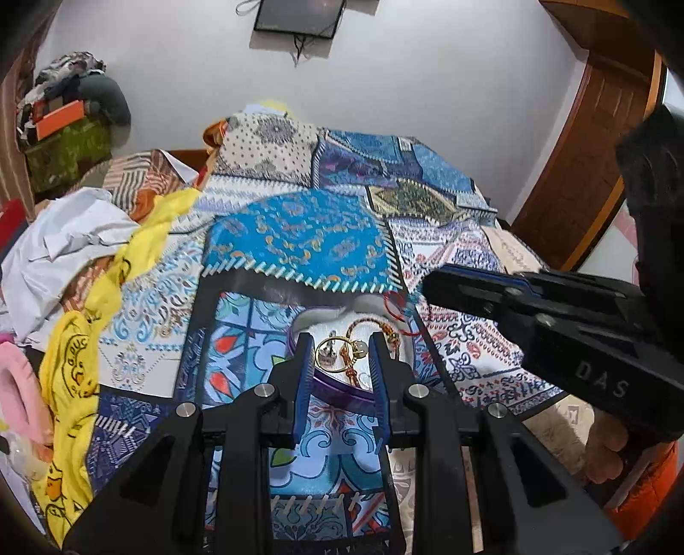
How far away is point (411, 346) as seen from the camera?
20.0 centimetres

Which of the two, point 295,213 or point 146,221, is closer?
point 295,213

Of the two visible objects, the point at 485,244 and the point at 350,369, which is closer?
the point at 350,369

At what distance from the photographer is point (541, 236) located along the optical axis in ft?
5.35

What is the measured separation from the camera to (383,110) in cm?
128.8

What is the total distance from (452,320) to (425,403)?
17.4 cm

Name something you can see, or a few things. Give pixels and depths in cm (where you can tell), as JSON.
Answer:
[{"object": "yellow printed garment", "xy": [72, 376]}, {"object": "patchwork bedspread", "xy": [295, 243], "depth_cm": 29.3}, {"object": "wooden door", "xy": [586, 162]}, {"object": "gold chain", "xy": [367, 331]}, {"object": "heart-shaped purple jewelry box", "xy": [342, 386], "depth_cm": 16.0}, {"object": "gold hoop earring", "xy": [336, 354]}]

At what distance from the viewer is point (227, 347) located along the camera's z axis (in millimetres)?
187

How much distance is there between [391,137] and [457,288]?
86.4cm

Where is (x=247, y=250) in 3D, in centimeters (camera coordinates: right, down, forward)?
(-9.4, -2.5, 24.7)

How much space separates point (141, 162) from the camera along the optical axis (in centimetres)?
65.1

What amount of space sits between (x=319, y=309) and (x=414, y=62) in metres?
1.55

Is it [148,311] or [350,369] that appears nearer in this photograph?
[350,369]

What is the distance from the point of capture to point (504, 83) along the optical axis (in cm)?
114.6

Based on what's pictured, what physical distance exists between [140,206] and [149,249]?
0.47 meters

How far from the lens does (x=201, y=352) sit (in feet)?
0.58

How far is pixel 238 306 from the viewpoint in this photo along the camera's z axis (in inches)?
8.29

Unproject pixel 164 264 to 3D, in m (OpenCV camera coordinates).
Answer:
(-0.182, -0.011, 0.223)
